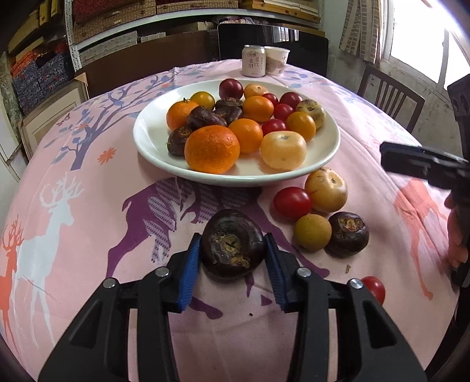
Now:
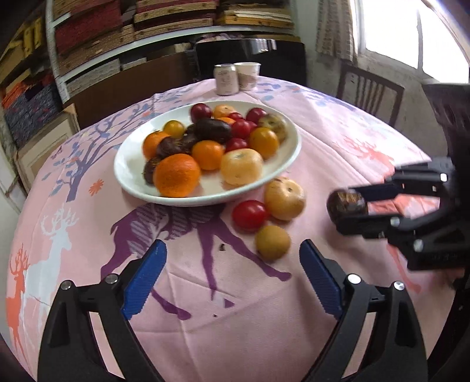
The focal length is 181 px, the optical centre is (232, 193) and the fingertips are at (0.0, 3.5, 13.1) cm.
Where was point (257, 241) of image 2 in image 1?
[296, 233]
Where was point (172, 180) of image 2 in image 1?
[209, 153]
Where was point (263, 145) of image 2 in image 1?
[301, 130]
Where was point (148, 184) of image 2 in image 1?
[173, 157]
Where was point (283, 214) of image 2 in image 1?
[325, 206]
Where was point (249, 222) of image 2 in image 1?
[292, 211]
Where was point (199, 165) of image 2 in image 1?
[238, 141]
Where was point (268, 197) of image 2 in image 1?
[312, 186]
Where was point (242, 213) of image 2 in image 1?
[285, 200]
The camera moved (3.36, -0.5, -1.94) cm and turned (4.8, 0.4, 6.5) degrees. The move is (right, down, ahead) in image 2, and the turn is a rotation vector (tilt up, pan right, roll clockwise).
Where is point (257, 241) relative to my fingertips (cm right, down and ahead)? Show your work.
Match in image 1: (296, 233)
Lens distortion: too large to triangulate
Depth ≈ 13.7 cm
Right of the camera ≈ 2.0 cm
Down from the camera ≈ 3.8 cm
Offset = (right, down, depth) − fingertips = (2.0, 3.8, 13.7) − (0.0, 3.5, 13.1) = (2.0, 0.3, 0.6) cm
If I closed now, would that point be between the fingertips? maybe
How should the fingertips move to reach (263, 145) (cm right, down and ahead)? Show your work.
Match in image 1: (301, 130)
Lens distortion: too large to triangulate
Depth ≈ 20.6 cm
Right of the camera ≈ 3.6 cm
Down from the camera ≈ -5.7 cm
Offset = (right, down, depth) − fingertips = (3.6, -5.7, 20.6) − (0.0, 3.5, 13.1) = (3.6, -9.2, 7.5) cm
If I closed now, would that point be between the fingertips? no
